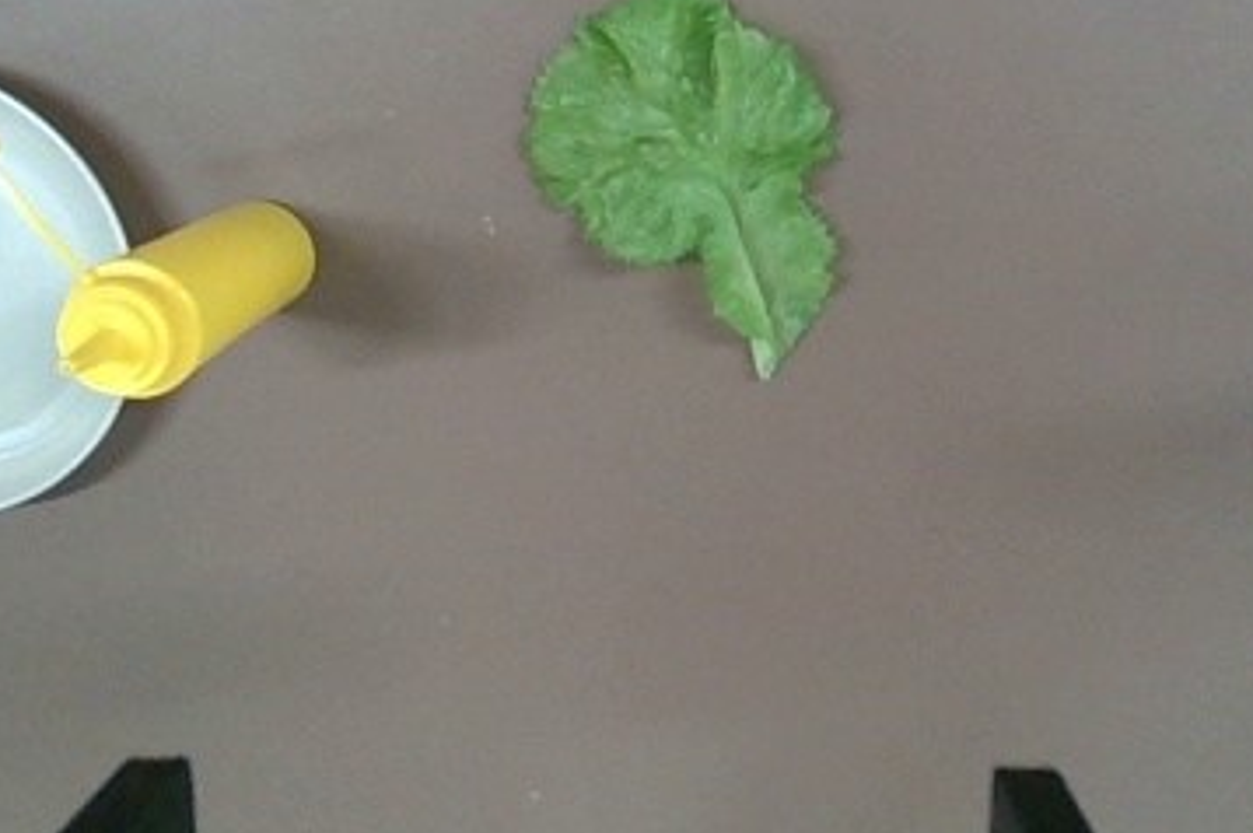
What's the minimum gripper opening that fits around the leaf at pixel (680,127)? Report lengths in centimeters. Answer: About 13.9 centimeters across.
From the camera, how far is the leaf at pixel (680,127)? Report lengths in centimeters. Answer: The camera is 55.7 centimeters from the leaf at pixel (680,127).
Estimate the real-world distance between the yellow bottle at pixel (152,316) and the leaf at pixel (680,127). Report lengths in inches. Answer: About 8.7 inches, straight-line.
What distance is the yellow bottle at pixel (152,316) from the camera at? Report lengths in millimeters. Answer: About 439 millimeters from the camera.
